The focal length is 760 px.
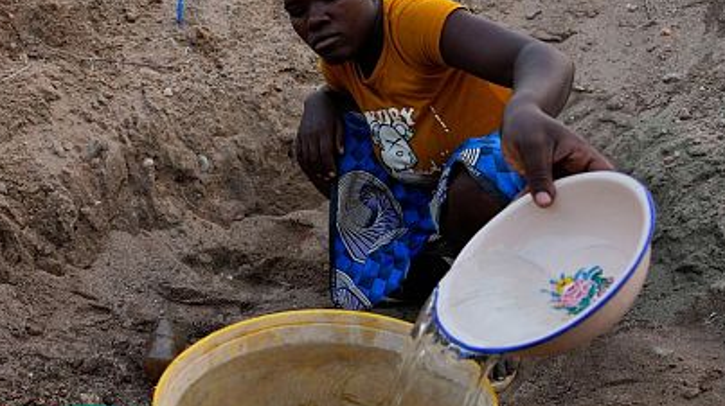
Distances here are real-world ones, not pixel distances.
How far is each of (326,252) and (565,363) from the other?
120 centimetres

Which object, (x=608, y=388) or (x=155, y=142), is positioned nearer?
(x=608, y=388)

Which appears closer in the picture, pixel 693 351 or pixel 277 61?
pixel 693 351

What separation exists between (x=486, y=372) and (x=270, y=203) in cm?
236

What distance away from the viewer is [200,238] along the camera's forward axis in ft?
10.5

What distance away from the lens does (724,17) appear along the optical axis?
3595mm

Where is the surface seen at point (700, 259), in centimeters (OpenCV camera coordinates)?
(104, 17, 245)

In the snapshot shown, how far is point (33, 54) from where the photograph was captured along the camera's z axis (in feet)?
11.4

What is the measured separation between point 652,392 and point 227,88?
257 cm

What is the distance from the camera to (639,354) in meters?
2.15

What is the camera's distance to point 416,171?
7.83 feet

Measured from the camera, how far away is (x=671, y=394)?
197 cm

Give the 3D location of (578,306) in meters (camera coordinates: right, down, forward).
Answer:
(0.38, 0.18, 1.39)

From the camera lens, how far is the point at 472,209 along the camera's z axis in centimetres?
214

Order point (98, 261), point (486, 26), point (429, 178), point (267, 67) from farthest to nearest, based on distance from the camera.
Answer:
1. point (267, 67)
2. point (98, 261)
3. point (429, 178)
4. point (486, 26)

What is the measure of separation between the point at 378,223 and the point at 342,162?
25cm

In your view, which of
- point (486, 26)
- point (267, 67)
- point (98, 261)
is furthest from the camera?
point (267, 67)

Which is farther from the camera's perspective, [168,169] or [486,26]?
[168,169]

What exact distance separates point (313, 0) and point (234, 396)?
3.56 ft

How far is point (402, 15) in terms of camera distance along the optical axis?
6.98 ft

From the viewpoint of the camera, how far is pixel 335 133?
8.29ft

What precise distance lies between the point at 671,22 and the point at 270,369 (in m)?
3.03

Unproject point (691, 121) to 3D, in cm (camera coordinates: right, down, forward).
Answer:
(124, -31, 300)
